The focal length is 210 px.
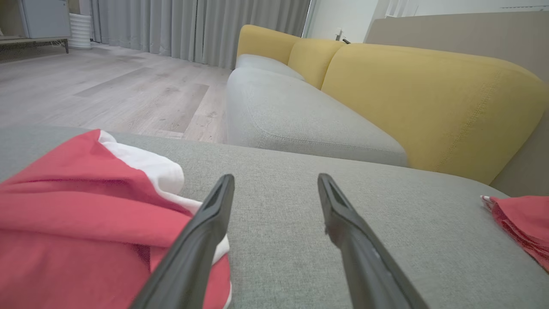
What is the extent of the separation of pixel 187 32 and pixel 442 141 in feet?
11.095

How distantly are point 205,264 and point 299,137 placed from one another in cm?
51.9

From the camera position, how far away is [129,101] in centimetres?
131.8

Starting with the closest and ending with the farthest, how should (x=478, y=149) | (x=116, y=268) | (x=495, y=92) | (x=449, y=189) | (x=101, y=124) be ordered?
(x=116, y=268) < (x=449, y=189) < (x=495, y=92) < (x=478, y=149) < (x=101, y=124)

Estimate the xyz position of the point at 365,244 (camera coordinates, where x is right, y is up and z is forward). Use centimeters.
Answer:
(3.0, -2.7, 7.0)

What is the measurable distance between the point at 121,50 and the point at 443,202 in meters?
3.513

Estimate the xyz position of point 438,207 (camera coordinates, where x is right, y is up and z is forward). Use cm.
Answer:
(24.5, -6.5, 30.9)

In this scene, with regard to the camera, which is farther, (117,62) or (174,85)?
(117,62)

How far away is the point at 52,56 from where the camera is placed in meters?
1.763

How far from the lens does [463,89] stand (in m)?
0.604

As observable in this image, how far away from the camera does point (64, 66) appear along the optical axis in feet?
5.258

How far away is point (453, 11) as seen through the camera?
1.204 m

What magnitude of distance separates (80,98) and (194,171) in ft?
4.784

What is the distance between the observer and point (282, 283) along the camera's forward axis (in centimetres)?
15.7

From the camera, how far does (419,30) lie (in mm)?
1145

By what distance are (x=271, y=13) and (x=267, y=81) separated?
2646 millimetres

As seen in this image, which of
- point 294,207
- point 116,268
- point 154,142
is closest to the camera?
point 116,268

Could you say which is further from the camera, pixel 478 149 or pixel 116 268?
pixel 478 149

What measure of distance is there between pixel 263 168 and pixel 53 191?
21.4 centimetres

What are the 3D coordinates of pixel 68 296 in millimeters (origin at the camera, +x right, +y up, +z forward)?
(-102, -66, 97)

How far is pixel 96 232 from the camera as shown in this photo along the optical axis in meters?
0.108

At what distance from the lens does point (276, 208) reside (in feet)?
0.743
